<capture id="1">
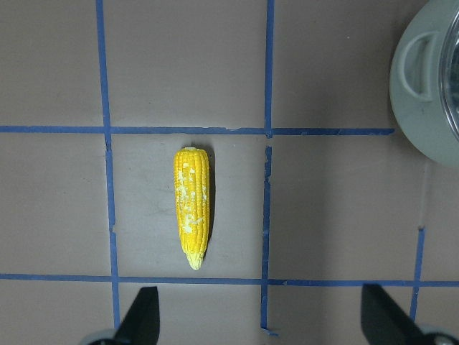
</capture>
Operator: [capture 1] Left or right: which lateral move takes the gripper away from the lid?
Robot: left
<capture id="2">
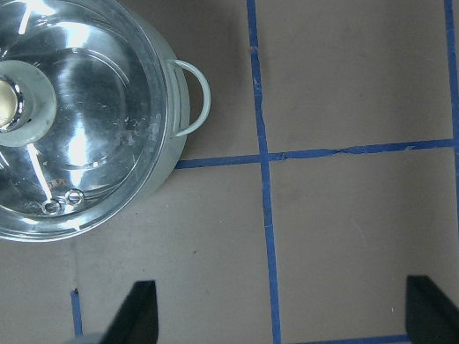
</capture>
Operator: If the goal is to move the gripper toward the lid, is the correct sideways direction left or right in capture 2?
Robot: left
